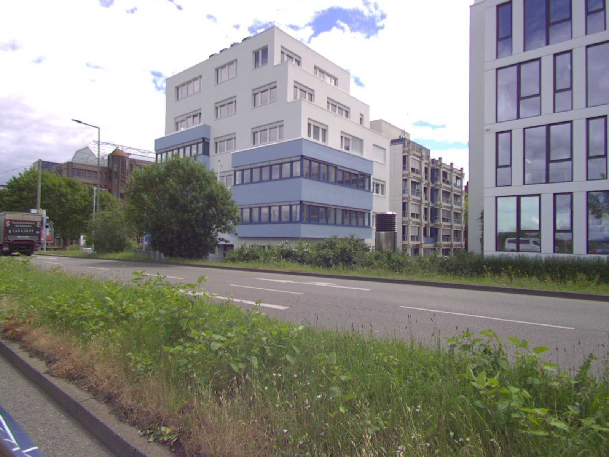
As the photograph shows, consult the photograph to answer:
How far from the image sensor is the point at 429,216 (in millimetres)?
67587

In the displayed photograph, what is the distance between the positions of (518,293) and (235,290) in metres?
7.44

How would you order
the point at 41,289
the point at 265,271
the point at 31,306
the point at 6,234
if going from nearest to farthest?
the point at 31,306, the point at 41,289, the point at 265,271, the point at 6,234

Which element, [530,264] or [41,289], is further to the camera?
[530,264]

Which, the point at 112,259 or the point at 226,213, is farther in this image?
the point at 112,259

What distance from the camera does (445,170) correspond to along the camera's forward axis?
235 ft

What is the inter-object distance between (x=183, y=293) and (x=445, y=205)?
6791 cm

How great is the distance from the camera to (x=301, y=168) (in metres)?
31.3

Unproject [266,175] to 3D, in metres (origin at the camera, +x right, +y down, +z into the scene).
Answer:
(-4.07, -5.45, 40.25)

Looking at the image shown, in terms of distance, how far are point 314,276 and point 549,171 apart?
14267 millimetres

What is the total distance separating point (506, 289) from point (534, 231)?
12.3 metres

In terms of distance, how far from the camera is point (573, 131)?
1893 centimetres

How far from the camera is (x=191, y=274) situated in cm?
1558

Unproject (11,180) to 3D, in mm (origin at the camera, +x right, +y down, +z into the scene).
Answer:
(-54409, -8685, 69996)

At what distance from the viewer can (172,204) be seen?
2092 centimetres

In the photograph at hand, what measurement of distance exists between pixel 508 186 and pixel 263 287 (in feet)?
52.6

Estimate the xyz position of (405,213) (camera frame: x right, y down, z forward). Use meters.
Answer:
(15.36, -2.23, 57.87)

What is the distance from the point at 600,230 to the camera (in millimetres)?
18297

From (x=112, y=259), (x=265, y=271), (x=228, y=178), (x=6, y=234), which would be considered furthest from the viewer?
(x=228, y=178)

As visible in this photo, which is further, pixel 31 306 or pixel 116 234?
pixel 116 234

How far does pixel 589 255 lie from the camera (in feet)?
60.4

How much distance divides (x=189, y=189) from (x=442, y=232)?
58342mm

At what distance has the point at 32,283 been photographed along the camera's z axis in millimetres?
8379
